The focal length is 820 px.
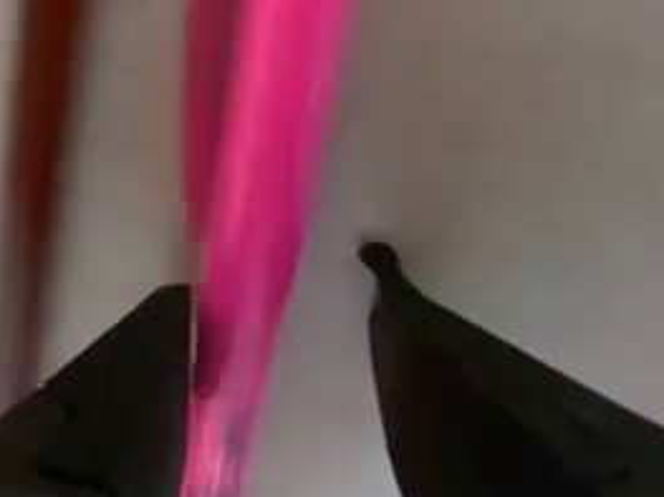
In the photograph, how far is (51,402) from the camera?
68mm

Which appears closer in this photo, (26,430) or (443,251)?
(26,430)

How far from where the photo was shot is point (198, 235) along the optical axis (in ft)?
0.335

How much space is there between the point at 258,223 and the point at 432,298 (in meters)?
0.024

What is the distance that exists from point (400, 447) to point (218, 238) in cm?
3.2

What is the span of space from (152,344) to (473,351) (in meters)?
0.032

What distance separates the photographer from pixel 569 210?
97mm

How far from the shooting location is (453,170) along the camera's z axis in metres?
0.094

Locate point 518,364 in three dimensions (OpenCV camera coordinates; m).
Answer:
(0.017, 0.011, 0.083)

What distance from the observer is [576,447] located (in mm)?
68

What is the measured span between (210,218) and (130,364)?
0.087 ft

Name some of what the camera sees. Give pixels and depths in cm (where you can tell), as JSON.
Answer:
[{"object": "brown pencil", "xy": [54, 46]}, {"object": "pink marker", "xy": [261, 71], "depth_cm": 8.7}]

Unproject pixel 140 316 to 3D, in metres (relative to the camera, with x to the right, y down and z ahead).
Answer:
(-0.021, 0.007, 0.089)

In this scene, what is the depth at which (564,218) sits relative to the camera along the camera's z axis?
9.8 cm

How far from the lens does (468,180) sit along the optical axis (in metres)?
0.095

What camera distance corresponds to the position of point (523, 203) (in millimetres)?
96
